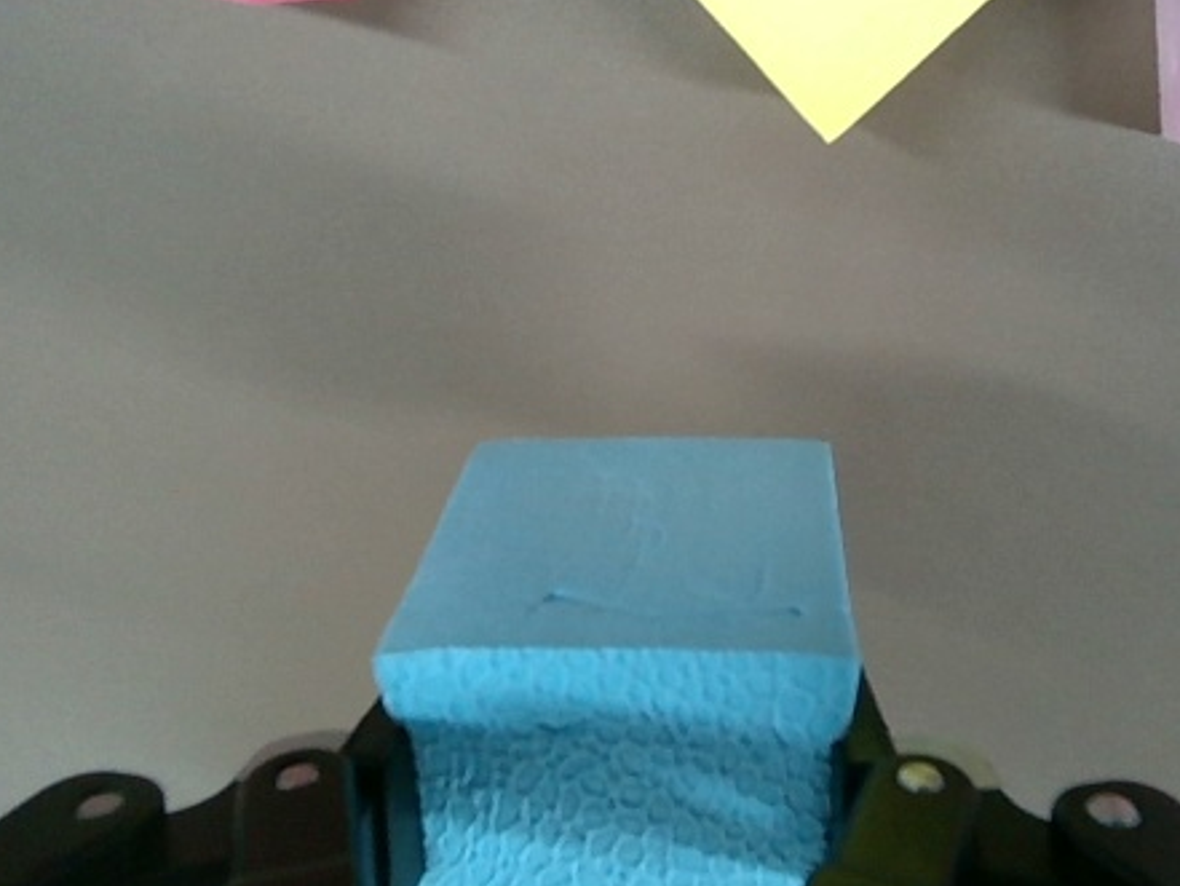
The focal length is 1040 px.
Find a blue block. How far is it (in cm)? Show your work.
Position in the image: (619, 662)
Edges: (383, 698), (852, 698)
Apparent size = 852 - 383 = 469 px
Physical size ≈ 5.7 cm
Depth = focal length × physical size / apparent size = 1040 × 5.7 / 469 = 12.6 cm
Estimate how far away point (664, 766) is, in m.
0.125
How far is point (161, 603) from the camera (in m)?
0.346
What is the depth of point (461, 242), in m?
0.296
